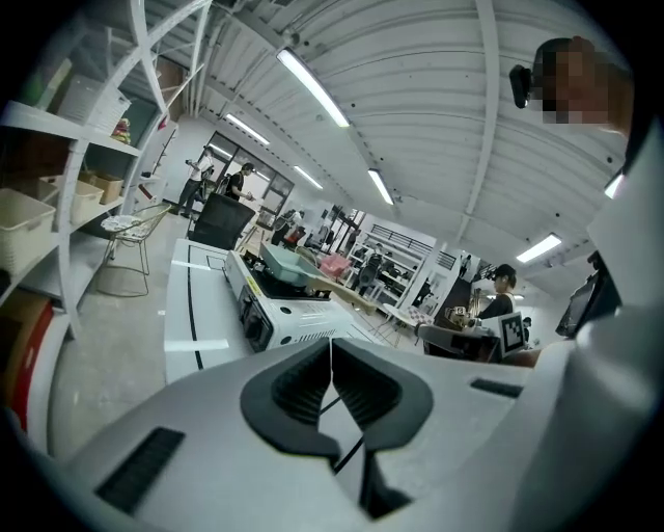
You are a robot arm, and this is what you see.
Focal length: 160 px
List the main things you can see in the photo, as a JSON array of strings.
["gripper", "stove", "table", "shelves", "baskets", "chairs", "people", "ceiling lights"]
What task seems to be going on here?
Possibly handling kitchen items at a tabletop stove
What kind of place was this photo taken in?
It looks like a large indoor workshop or lab with a white ceiling and strip lights.
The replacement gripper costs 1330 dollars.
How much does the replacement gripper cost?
The replacement gripper costs 1330 dollars.
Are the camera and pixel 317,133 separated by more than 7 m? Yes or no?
No
